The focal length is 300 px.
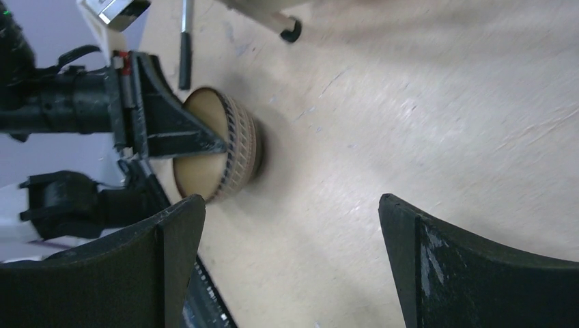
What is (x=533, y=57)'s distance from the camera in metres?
0.157

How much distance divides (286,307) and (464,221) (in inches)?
6.92

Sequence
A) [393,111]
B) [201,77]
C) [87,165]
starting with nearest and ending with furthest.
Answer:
[393,111]
[201,77]
[87,165]

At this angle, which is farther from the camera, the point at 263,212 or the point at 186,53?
the point at 186,53

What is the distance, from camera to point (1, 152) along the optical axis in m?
0.572

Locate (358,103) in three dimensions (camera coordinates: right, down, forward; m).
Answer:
(0.049, -0.051, 0.229)

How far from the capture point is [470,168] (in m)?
0.175

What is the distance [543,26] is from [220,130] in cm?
24.8

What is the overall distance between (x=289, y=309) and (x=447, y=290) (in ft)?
0.704

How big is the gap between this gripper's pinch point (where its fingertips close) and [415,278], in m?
0.067

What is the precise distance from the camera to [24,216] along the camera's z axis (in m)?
0.349

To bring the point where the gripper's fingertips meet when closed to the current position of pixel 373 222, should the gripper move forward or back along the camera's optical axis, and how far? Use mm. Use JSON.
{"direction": "forward", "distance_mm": 67}

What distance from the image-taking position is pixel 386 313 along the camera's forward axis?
207 millimetres

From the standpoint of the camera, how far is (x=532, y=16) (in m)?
0.157

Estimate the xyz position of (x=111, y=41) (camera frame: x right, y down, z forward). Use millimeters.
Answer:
(-158, -110, 253)

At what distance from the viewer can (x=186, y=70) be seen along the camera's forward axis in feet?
1.350

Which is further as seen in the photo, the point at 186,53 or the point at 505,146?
the point at 186,53

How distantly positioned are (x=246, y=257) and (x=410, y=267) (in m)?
0.235

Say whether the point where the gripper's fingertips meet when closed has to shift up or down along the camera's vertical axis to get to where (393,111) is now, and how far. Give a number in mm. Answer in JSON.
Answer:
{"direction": "up", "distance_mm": 56}

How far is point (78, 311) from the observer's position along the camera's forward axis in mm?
63

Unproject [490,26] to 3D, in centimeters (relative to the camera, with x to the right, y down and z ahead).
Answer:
(11.4, -8.3, 17.1)

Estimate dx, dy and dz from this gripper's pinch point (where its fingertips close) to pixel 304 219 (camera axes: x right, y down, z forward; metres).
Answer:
(0.010, 0.029, 0.112)

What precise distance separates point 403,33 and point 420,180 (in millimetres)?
103

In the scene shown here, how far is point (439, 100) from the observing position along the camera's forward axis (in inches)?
7.42

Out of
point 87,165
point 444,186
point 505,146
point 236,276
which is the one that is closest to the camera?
point 505,146

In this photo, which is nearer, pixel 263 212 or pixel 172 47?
pixel 263 212

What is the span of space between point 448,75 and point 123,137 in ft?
0.879
